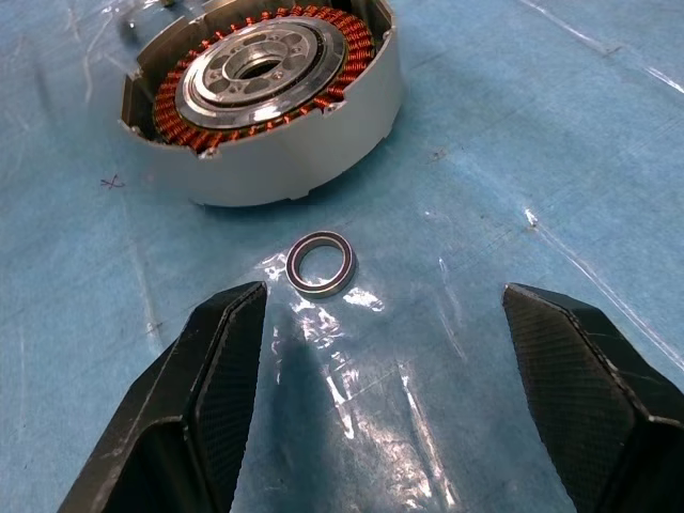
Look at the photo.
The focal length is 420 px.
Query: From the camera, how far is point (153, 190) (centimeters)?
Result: Looks like 15.5 cm.
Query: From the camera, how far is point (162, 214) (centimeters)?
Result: Looks like 14.7 cm.
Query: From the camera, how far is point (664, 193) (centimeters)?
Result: Looks like 11.0 cm.
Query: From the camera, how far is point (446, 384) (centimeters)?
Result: Looks like 9.6 cm.
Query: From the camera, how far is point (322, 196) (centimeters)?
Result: Looks like 13.5 cm.
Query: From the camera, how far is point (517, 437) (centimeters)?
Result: Looks like 8.7 cm.
